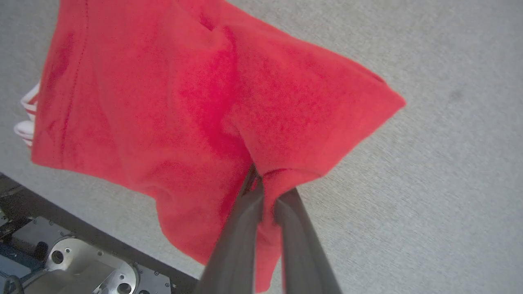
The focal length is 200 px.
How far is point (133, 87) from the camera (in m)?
0.14
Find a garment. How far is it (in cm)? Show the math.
Position in the image: (158, 134)
Edge pixels: (147, 194), (253, 18)
Apparent size = sqrt((253 - 147)**2 + (194 - 18)**2) = 205 px
Physical size ~ 15.1 cm
Depth = focal length * physical size / apparent size = 200 * 15.1 / 205 = 14.7 cm
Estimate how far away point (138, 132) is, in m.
0.14
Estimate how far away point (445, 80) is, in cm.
18.4
